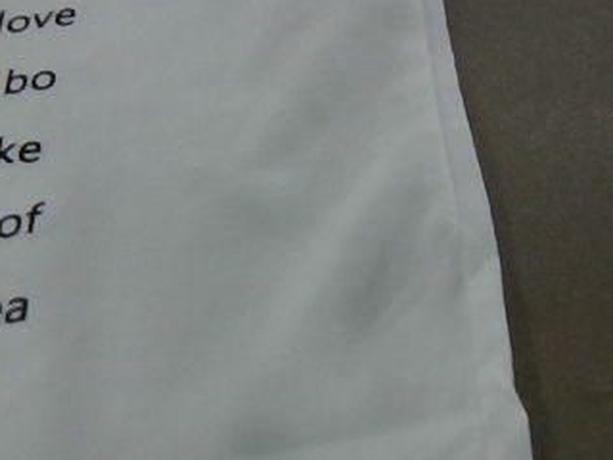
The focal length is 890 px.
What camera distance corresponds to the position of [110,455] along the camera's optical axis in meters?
0.186

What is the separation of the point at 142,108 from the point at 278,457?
10.1 centimetres

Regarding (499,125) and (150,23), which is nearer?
(499,125)

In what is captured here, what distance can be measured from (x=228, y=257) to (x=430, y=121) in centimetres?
5.7

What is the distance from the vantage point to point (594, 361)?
172mm

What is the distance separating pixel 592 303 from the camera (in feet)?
0.586

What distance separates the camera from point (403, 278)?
0.189m

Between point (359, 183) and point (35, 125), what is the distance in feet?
0.293

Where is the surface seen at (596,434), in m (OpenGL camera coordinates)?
(0.056, -0.040, -0.165)

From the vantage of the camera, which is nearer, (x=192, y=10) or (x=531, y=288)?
(x=531, y=288)

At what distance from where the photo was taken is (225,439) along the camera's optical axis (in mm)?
181

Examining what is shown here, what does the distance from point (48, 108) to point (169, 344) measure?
3.18 inches

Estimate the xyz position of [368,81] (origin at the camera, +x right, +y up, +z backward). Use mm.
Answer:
(15, 37, -218)

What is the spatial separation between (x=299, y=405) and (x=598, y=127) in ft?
0.305

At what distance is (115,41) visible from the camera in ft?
0.811

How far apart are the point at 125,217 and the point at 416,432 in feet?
0.290

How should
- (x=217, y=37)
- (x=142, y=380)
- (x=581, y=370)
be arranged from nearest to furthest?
1. (x=581, y=370)
2. (x=142, y=380)
3. (x=217, y=37)

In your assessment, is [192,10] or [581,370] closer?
[581,370]

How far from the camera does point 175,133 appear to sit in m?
0.226

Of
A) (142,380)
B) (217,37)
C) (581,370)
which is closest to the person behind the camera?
(581,370)

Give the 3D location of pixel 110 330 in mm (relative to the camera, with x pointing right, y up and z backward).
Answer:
(-43, -22, -202)

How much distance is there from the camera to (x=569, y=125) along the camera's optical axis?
0.661 feet

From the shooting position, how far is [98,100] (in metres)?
0.238
